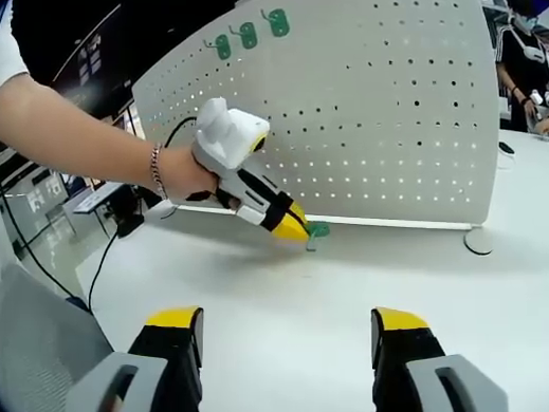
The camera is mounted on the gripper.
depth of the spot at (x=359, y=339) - 0.174 metres
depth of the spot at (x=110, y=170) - 0.218 metres
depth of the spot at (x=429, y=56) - 0.166 metres
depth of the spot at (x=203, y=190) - 0.265 metres
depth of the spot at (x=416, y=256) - 0.240 metres
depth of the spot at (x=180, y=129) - 0.428 metres
